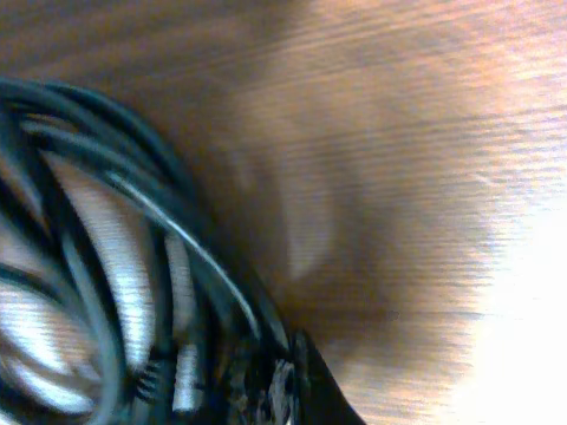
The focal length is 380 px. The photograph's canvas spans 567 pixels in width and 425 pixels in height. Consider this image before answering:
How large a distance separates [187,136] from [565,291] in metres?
0.10

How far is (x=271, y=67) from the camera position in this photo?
92 mm

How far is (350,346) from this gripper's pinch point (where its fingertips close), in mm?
18

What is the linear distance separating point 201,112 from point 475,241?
7.4cm

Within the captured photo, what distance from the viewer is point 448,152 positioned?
8.2cm

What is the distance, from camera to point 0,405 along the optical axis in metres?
0.14

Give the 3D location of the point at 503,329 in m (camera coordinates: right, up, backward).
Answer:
(0.049, -0.026, -0.085)

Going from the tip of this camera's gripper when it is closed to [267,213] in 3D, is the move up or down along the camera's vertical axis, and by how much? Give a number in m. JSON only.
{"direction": "up", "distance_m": 0.034}

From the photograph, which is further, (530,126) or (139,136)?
(139,136)

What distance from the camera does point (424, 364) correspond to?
93mm

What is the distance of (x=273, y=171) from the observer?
97 mm

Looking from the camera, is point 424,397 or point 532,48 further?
point 424,397

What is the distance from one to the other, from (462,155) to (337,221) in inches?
1.24

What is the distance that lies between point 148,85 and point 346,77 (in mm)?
55

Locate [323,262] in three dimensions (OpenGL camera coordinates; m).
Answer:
(0.010, -0.013, -0.097)

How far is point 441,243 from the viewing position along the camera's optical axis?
8.6 centimetres

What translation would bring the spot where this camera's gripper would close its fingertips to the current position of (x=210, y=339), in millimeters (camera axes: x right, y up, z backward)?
(-19, 1, -7)

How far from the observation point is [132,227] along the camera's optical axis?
0.11 metres

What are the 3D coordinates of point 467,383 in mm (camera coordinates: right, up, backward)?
(43, -40, -90)

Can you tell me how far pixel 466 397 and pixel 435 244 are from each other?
0.125 feet

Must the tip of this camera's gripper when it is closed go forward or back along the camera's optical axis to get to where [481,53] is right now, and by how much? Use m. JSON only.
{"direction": "back", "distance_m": 0.018}

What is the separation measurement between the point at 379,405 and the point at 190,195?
0.07 meters

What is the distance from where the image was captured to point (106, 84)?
4.31 inches

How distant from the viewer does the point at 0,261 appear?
13.3 cm
